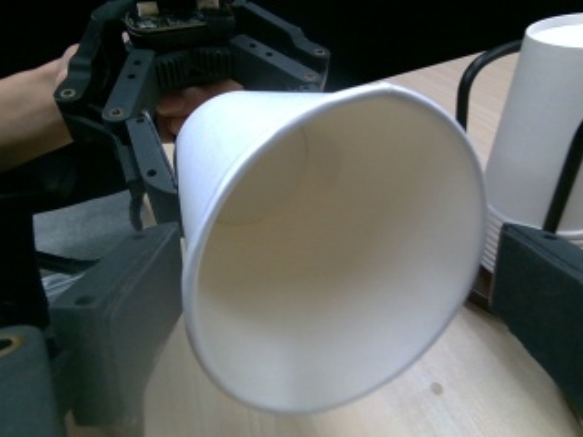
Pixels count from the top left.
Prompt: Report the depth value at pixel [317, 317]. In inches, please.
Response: 4.7

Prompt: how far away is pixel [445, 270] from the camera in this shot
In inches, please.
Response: 4.1

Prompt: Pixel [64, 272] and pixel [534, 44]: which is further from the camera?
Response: pixel [64, 272]

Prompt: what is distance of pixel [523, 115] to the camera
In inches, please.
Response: 7.2

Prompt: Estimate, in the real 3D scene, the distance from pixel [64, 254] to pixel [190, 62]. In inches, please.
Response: 58.1

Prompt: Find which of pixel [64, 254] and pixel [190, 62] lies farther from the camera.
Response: pixel [64, 254]

